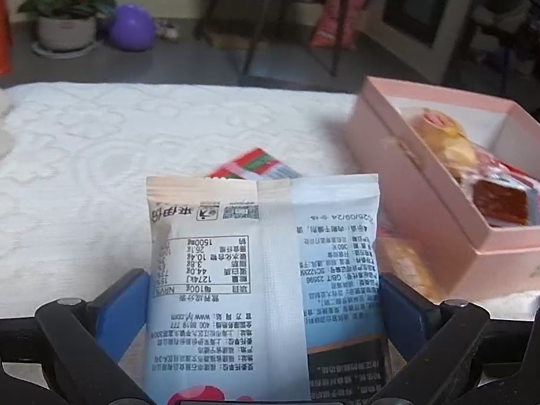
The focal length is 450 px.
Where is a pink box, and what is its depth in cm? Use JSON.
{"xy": [475, 261], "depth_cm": 24.2}
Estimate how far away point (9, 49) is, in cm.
156.1
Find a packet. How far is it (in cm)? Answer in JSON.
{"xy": [263, 294], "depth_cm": 12.9}
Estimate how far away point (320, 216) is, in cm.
14.3
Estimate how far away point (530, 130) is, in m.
0.41
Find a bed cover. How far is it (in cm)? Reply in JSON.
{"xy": [54, 224], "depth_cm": 25.7}
